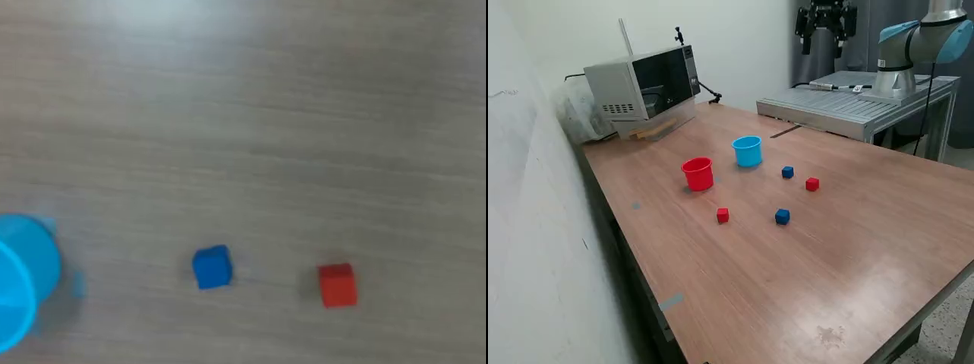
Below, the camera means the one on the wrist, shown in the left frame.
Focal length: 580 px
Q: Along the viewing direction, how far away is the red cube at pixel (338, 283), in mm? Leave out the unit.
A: 449
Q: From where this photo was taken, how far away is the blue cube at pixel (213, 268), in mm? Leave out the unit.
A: 454
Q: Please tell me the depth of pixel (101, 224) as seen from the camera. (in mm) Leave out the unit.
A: 479
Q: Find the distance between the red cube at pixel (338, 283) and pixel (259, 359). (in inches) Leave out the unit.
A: 4.1
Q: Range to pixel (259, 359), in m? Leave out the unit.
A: 0.495
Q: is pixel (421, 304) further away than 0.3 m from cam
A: Yes
